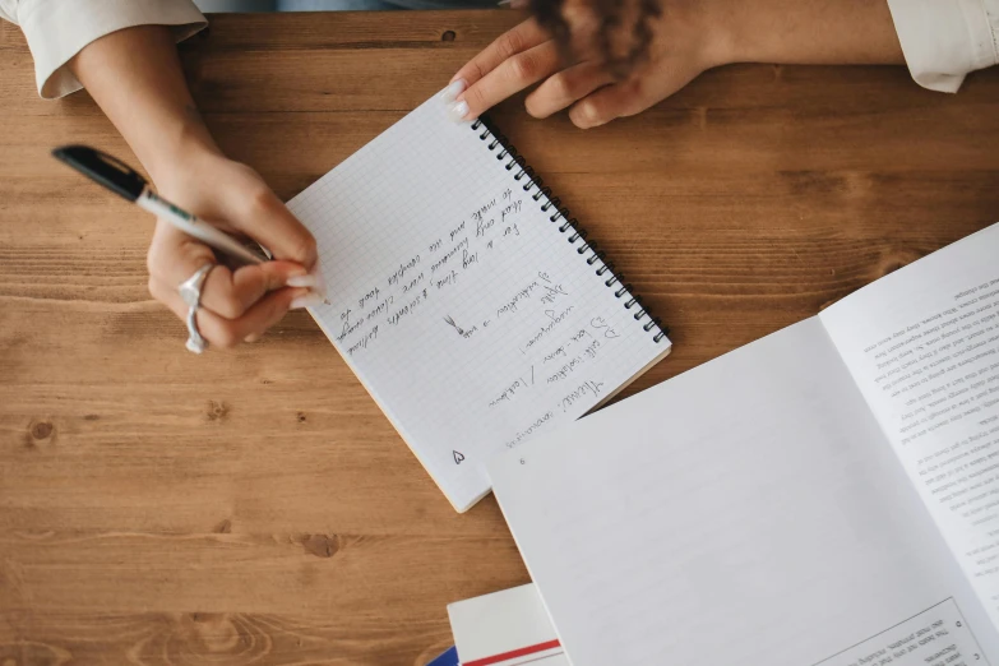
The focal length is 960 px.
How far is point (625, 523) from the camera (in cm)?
55.9
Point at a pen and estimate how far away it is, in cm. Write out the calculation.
Pixel: (149, 199)
Opposite edges: (63, 146), (259, 263)
Apparent size = √((259 − 63)² + (263 − 146)²) = 228 px
True size ≈ 11.5 cm
Depth = focal length × true size / apparent size = 960 × 11.5 / 228 = 48.4 cm
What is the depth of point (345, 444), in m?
0.586
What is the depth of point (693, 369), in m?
0.585
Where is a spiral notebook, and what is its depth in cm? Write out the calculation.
Pixel: (468, 295)
Opposite edges: (365, 146), (556, 425)
Apparent size = √((556 − 365)² + (425 − 146)²) = 338 px
True size ≈ 21.3 cm
Depth = focal length × true size / apparent size = 960 × 21.3 / 338 = 60.5 cm
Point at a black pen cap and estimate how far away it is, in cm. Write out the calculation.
Pixel: (102, 170)
Opposite edges: (56, 148), (144, 189)
Apparent size = √((144 − 56)² + (189 − 148)²) = 97 px
True size ≈ 4.8 cm
Depth = focal length × true size / apparent size = 960 × 4.8 / 97 = 47.5 cm
